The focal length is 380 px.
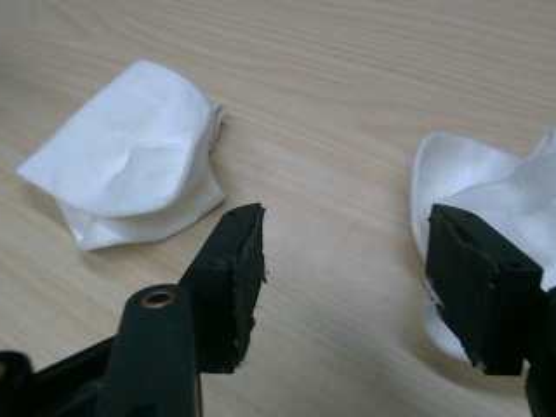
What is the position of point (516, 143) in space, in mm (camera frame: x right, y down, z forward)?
(118, -32, 176)

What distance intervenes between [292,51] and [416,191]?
132mm

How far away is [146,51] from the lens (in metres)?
0.25

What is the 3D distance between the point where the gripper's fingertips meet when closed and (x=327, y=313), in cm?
4.4

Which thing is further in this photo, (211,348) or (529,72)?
(529,72)

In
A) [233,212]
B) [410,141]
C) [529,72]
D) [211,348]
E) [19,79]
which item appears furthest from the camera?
[19,79]

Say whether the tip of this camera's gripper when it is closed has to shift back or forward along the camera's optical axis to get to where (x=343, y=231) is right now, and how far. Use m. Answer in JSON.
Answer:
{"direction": "forward", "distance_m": 0.049}

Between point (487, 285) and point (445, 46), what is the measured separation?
0.21 meters

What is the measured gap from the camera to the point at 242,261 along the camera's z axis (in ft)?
0.25

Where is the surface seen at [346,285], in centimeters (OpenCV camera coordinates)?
(2.7, 3.0, 14.6)

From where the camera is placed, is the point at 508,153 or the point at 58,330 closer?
the point at 58,330

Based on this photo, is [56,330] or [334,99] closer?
[56,330]

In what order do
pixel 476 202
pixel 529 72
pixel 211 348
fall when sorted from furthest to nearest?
pixel 529 72 → pixel 476 202 → pixel 211 348

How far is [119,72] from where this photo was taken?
0.795 feet

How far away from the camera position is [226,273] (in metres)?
0.07

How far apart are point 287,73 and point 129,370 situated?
20.1 centimetres

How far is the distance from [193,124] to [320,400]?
0.14m

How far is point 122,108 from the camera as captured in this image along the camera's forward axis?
0.634 feet

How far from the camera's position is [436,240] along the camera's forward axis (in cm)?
9.1

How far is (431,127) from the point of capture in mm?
188

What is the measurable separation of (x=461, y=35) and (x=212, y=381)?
0.24m

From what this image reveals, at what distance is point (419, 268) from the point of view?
0.15 meters

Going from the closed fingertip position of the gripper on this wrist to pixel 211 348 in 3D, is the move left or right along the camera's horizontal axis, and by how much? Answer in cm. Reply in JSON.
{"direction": "left", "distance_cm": 3.2}

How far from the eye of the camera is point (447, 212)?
8.9 centimetres

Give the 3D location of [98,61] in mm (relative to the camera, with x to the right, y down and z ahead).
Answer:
(-114, -94, 251)

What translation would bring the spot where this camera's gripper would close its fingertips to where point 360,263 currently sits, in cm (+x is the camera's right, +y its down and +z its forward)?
(1.4, 1.6, 4.0)

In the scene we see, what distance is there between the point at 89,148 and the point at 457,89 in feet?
0.63
